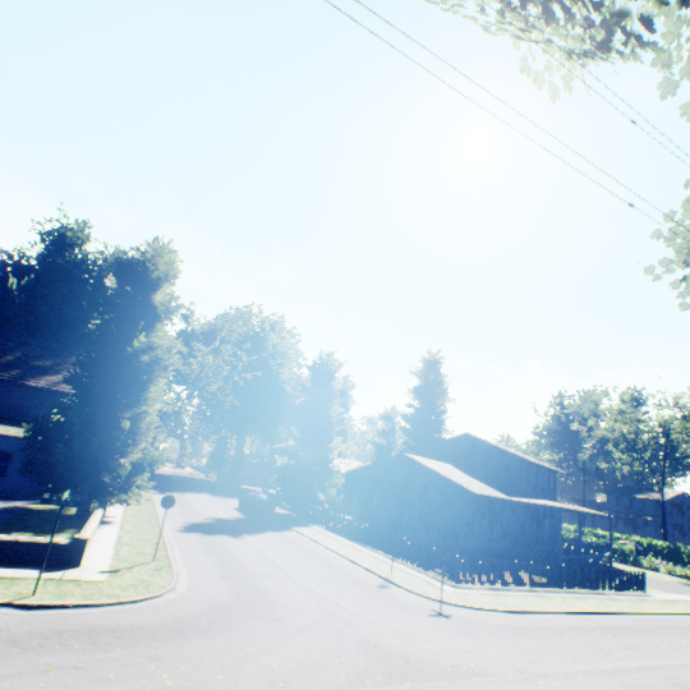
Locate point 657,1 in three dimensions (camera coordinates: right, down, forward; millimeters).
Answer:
(4627, -5047, 6232)

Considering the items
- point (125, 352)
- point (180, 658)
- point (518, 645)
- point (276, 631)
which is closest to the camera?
point (180, 658)

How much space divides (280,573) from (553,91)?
56.5 feet

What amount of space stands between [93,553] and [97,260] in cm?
4289

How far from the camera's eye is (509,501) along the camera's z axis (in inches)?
1221

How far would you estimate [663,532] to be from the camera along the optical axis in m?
52.9

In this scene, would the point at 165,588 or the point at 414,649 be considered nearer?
the point at 414,649

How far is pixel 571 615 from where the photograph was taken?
53.8 feet

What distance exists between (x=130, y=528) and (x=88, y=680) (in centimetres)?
1455

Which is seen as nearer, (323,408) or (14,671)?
(14,671)

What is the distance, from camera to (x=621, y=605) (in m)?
19.4

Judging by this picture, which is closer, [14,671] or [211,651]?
[14,671]

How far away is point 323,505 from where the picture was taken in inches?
1421

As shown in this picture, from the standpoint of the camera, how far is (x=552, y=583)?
21158 mm

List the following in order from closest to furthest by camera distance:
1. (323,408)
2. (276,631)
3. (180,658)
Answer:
(180,658) → (276,631) → (323,408)

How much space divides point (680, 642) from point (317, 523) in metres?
24.0

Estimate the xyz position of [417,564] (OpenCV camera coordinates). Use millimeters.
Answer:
(3861, 11733, 21182)

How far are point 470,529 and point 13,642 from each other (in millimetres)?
27578

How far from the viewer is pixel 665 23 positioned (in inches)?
249

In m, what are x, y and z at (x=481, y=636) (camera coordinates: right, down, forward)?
(4.16, 8.94, 12.01)

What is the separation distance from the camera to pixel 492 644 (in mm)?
11514

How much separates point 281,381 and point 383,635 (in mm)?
60171

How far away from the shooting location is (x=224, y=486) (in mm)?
60986
